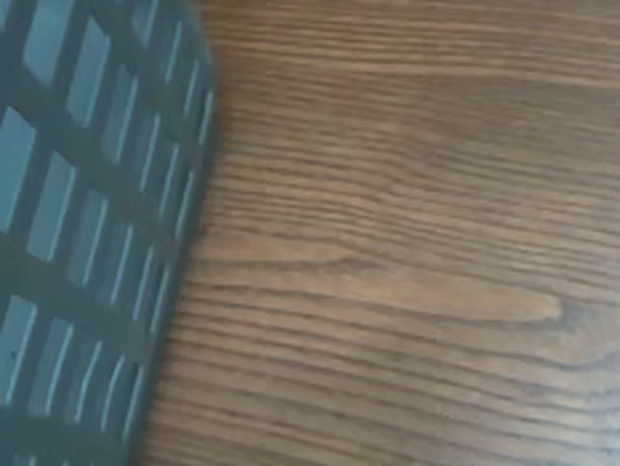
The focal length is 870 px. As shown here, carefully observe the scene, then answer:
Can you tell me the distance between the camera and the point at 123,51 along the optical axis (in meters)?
0.267

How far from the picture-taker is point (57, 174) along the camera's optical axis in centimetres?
23.4

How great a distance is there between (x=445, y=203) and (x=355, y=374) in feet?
0.251

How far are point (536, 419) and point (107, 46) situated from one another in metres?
0.192

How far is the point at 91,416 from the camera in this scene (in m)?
0.279

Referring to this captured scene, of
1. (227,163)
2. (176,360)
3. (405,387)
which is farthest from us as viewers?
(227,163)

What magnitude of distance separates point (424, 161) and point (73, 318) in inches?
6.28

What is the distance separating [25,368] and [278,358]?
12.5cm

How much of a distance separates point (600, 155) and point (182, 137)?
16.0 cm

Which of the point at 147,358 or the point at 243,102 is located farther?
the point at 243,102

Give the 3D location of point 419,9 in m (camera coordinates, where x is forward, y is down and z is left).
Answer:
(0.376, -0.093, -0.046)

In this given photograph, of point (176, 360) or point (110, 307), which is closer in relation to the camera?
point (110, 307)

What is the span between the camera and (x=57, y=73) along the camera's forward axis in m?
0.227

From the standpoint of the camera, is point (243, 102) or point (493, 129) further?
point (243, 102)

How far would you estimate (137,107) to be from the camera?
0.924ft

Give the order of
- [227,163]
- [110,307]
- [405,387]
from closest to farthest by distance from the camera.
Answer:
[110,307], [405,387], [227,163]

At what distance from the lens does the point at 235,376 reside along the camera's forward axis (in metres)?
0.339

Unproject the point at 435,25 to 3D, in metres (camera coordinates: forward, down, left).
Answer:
(0.372, -0.086, -0.053)

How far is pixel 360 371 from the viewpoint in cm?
32.9

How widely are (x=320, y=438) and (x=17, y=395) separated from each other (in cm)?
13.1

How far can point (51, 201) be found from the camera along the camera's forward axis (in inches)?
9.24

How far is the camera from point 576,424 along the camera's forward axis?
30.5 cm

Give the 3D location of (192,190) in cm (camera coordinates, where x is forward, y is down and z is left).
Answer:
(35.1, -1.6, 4.6)
